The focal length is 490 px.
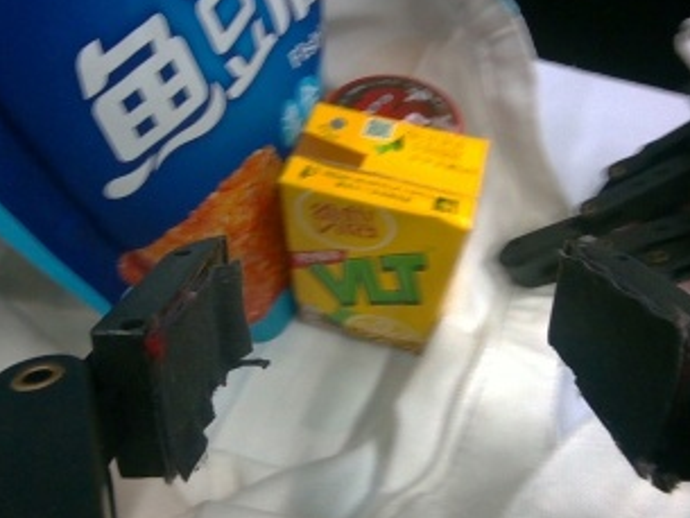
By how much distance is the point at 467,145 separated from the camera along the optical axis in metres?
0.17

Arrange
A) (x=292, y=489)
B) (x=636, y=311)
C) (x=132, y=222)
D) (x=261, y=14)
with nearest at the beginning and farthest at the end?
1. (x=636, y=311)
2. (x=132, y=222)
3. (x=261, y=14)
4. (x=292, y=489)

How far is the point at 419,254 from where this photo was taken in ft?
0.56

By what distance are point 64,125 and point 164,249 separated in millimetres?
53

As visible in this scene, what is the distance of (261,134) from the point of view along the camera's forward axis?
0.547 ft

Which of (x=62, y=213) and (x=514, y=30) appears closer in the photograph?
(x=62, y=213)

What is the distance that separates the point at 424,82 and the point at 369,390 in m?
0.15

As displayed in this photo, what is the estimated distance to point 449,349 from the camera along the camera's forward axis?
19.0cm

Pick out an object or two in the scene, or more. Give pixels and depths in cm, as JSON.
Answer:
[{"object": "yellow juice carton", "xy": [383, 236], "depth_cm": 16.8}, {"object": "white cloth bag", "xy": [412, 437], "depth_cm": 17.4}]

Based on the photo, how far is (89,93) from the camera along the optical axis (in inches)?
4.30

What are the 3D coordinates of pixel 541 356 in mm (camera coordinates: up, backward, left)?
(-39, -198, -80)

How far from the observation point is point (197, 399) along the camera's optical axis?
0.08m

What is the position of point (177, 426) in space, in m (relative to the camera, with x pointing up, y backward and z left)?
(-0.026, -0.076, 0.026)

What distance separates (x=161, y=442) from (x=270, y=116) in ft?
0.41

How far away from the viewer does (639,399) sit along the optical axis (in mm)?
76

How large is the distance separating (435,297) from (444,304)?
19 mm

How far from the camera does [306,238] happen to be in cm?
18.1

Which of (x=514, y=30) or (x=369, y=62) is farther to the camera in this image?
(x=369, y=62)
